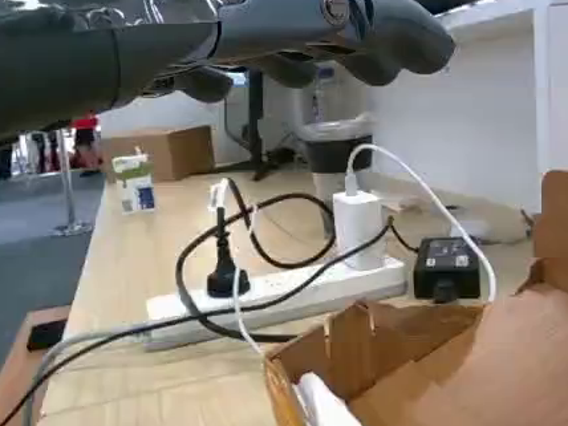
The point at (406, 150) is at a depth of 42.7 in.
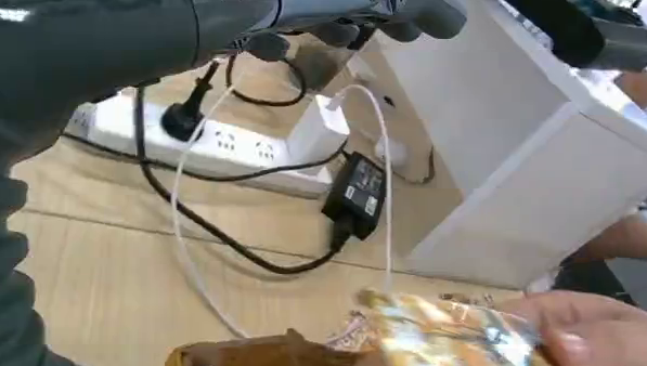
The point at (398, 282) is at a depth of 19.9 in.
